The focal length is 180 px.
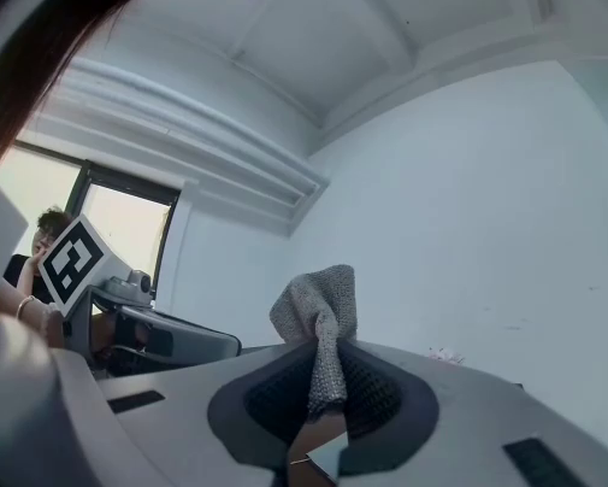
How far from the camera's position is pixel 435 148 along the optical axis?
0.895 m

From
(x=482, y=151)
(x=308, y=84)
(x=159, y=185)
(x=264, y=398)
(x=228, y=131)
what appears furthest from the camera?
(x=308, y=84)

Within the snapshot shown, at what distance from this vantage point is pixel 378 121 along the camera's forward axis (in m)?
1.354

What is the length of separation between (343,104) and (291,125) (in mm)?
730

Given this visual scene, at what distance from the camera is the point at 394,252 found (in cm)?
98.1

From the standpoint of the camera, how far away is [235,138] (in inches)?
46.99

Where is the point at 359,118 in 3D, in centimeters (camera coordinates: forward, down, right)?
(165.2, -132.0, 55.5)

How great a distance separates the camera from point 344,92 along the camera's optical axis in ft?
6.336

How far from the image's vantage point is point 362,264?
1136 millimetres

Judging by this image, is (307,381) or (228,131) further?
(228,131)

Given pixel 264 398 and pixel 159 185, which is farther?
pixel 159 185

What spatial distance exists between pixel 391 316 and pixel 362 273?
1.081ft

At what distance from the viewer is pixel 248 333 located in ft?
4.860

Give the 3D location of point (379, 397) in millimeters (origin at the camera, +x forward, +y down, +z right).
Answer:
(57, 63, 30)

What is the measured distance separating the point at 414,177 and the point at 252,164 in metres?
1.222

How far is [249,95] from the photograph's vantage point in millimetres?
1754

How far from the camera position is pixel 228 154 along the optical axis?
1.326 meters

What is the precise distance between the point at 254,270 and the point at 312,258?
21.34 inches

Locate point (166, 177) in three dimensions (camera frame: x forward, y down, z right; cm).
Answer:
(130.1, -53.9, -114.0)

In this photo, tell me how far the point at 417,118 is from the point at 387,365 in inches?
62.52

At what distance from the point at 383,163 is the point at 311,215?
0.809m

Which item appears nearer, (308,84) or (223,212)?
(223,212)

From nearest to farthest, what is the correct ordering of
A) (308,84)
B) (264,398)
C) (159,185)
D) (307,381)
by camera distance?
(264,398)
(307,381)
(159,185)
(308,84)
